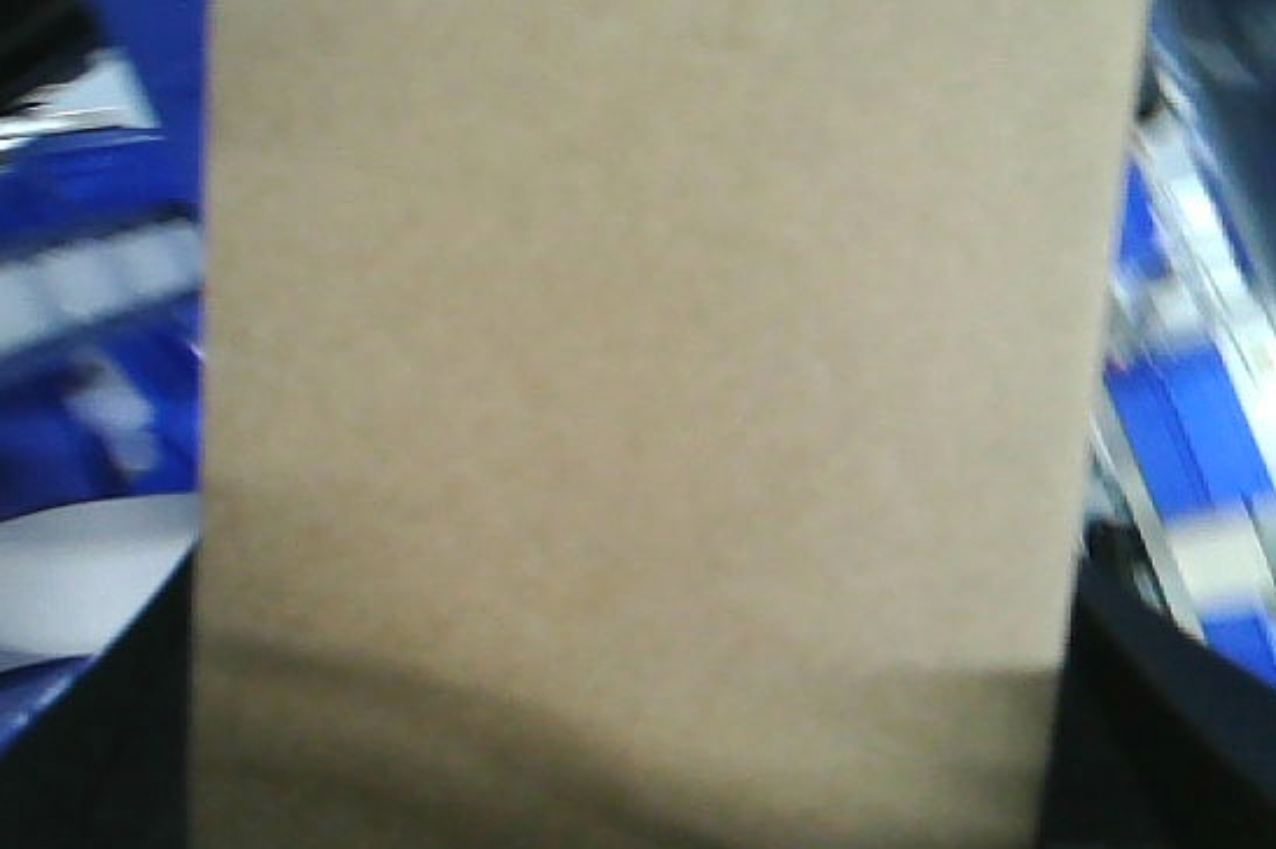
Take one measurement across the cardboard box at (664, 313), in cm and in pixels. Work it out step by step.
Actual span ≈ 6.6 cm
Endpoints: (209, 302), (1102, 325)
Apparent span = √((1102 - 209)² + (325 - 302)²) = 893 px
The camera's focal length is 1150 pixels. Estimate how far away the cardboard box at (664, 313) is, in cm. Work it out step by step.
Distance from the camera = focal length · actual span / apparent span = 1150 · 6.6 / 893 = 8.5 cm
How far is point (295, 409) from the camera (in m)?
0.090
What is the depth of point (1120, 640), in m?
0.085
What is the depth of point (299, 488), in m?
0.090
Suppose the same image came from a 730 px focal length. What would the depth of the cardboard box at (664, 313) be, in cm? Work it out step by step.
Distance from the camera = focal length · actual span / apparent span = 730 · 6.6 / 893 = 5.4 cm
